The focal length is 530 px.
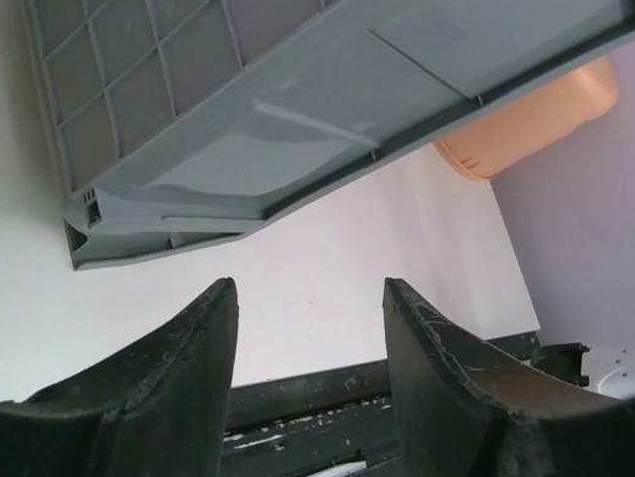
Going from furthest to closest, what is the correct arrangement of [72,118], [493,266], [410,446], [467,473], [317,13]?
[493,266] → [72,118] → [317,13] → [410,446] → [467,473]

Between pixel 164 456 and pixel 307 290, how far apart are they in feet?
1.59

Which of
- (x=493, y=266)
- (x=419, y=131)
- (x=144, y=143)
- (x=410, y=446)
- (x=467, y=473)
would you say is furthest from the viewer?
(x=493, y=266)

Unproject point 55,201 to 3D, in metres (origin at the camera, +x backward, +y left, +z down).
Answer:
(-0.410, 0.204, -0.029)

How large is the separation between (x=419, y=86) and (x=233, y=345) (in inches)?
8.24

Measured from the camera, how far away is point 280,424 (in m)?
0.48

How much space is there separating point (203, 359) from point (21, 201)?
0.36 m

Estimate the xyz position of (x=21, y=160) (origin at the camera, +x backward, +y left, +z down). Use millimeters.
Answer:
(-403, 227, -60)

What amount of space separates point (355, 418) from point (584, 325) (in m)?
0.54

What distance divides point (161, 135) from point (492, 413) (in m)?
0.25

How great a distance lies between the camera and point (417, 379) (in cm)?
10.1

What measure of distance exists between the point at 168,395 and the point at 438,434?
0.04m

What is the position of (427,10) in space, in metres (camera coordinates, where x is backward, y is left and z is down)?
(-0.236, -0.050, -0.103)

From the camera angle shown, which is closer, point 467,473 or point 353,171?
point 467,473

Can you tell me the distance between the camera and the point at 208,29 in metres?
0.26

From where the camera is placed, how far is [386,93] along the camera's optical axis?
0.29 metres

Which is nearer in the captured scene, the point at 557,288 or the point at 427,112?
the point at 427,112

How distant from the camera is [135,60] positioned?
0.943 ft

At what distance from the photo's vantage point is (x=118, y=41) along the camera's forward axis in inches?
11.60

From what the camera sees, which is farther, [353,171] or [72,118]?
[353,171]

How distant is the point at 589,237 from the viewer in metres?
0.88

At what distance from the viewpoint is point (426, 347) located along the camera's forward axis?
94 mm

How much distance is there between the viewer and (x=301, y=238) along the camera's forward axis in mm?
583
